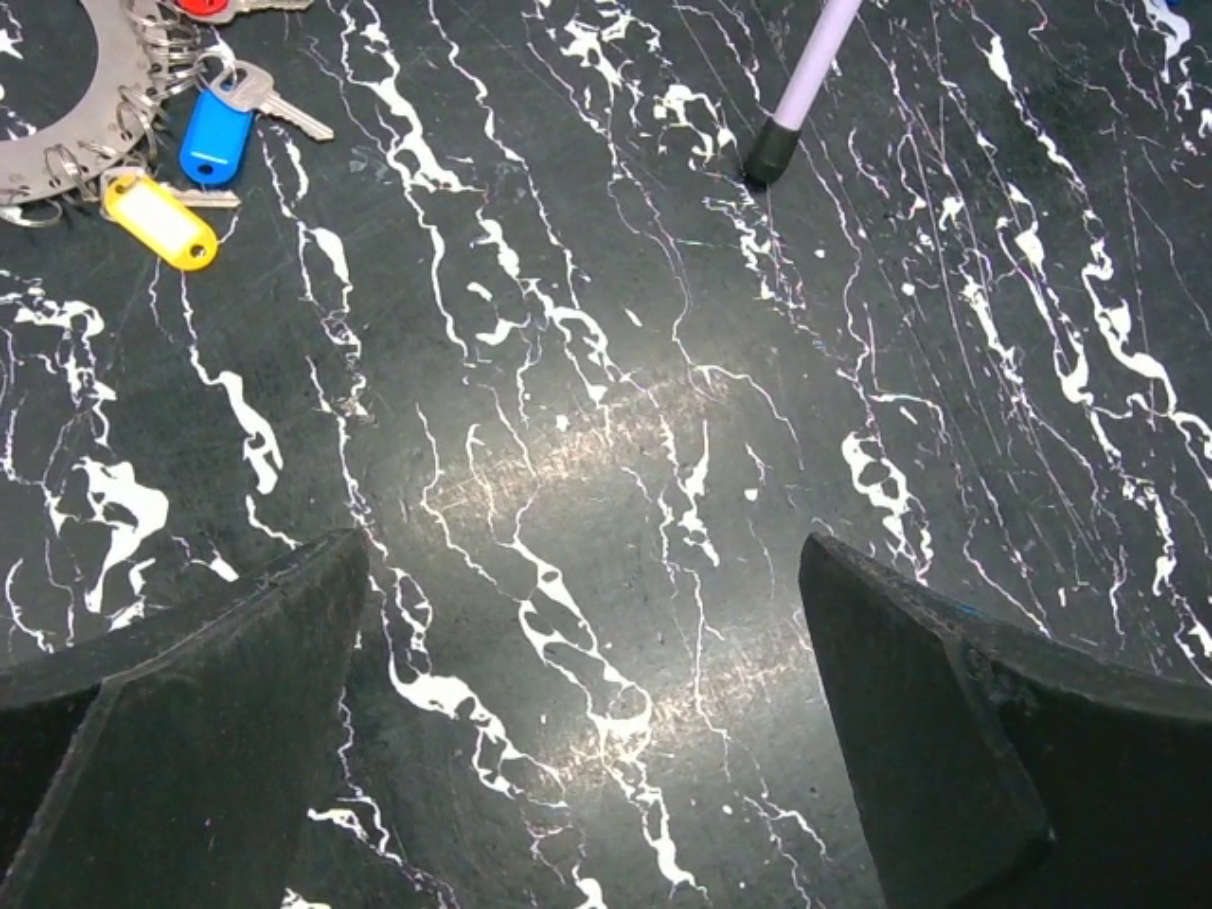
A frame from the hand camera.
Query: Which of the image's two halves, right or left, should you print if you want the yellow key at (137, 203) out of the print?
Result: Right.
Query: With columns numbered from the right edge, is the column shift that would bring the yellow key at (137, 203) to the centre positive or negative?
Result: Negative.
